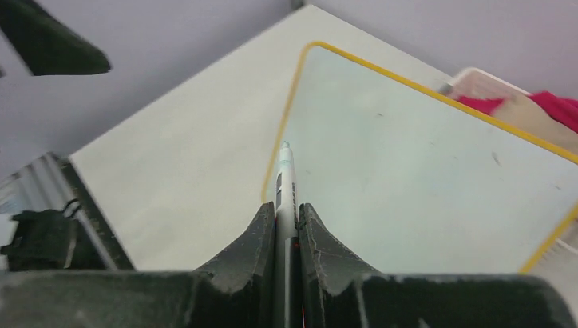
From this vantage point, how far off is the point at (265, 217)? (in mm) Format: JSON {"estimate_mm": 122}
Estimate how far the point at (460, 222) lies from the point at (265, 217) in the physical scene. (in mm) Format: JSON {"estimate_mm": 318}
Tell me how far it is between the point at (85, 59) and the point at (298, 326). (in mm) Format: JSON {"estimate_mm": 240}
